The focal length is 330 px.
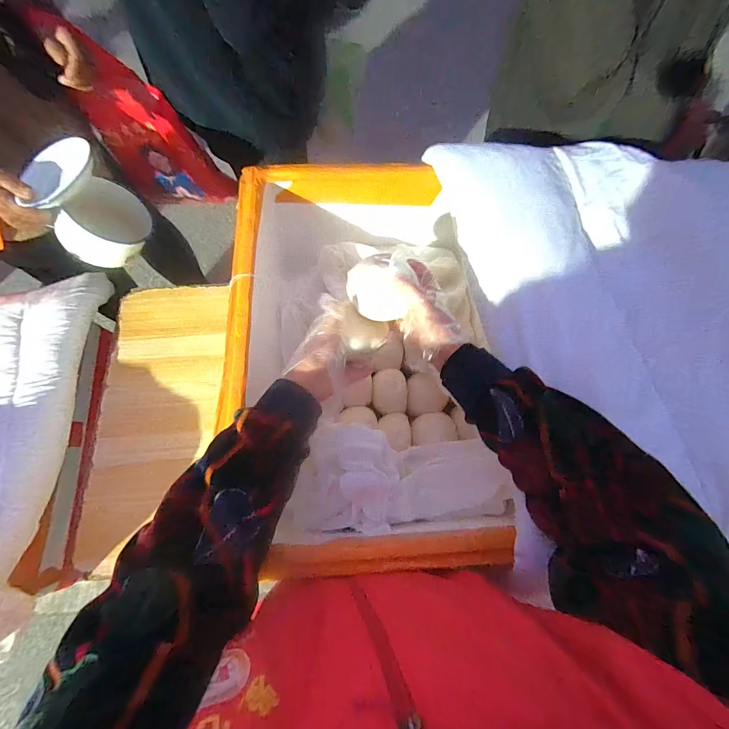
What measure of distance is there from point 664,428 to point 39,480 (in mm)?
923

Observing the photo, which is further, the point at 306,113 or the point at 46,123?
the point at 306,113

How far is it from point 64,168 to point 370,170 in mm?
517

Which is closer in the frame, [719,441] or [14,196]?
[719,441]

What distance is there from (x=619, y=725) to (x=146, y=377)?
796 mm

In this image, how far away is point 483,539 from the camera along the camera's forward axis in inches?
13.55

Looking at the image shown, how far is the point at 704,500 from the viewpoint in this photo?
356 mm

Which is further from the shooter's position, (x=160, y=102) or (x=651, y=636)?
(x=160, y=102)

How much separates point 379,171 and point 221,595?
604 millimetres

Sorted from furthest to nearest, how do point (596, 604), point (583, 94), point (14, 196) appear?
point (583, 94)
point (14, 196)
point (596, 604)

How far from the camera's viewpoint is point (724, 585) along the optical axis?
207mm

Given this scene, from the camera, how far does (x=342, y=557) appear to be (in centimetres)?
34.3

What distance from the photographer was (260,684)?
0.590 feet

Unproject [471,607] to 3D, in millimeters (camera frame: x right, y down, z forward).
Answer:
(76, 174, 237)

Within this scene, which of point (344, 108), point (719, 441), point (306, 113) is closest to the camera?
point (719, 441)

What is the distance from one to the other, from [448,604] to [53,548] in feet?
2.57

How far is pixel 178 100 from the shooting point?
2.226 ft

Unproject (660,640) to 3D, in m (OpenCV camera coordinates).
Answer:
(0.166, 0.155, 0.187)

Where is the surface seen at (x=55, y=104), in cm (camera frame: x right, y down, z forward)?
(-58.8, -49.4, 62.3)

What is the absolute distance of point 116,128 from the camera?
0.72m

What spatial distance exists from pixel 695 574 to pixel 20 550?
81.8 centimetres

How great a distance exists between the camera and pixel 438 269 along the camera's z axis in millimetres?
684

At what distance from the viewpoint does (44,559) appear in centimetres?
61.0
